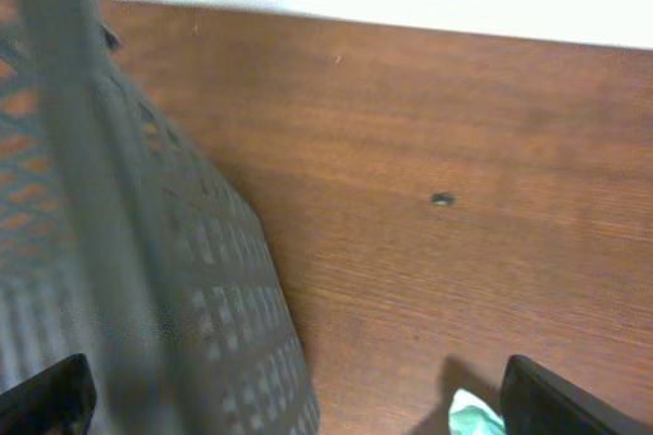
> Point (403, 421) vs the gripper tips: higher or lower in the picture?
Lower.
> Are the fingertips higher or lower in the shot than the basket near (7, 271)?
Lower.
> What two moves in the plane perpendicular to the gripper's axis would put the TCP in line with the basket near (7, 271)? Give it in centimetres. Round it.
26 cm left; 12 cm down.
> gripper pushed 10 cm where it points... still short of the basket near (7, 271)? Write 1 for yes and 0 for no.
1
